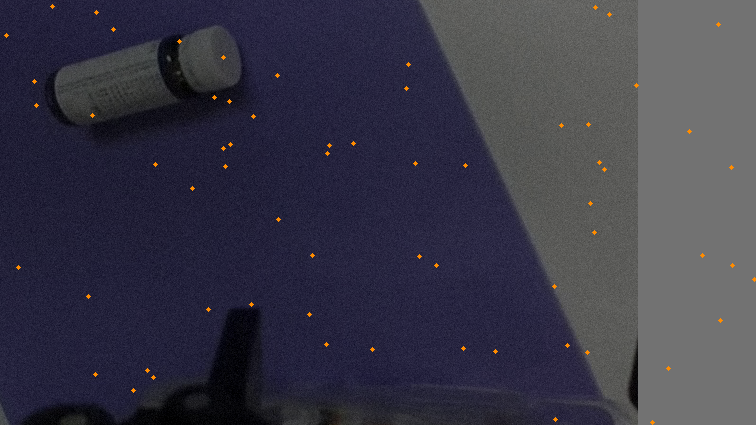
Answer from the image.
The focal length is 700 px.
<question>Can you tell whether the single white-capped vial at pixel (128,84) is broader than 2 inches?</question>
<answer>no</answer>
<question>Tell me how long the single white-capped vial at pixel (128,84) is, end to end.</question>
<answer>Looks like 3.2 inches.</answer>
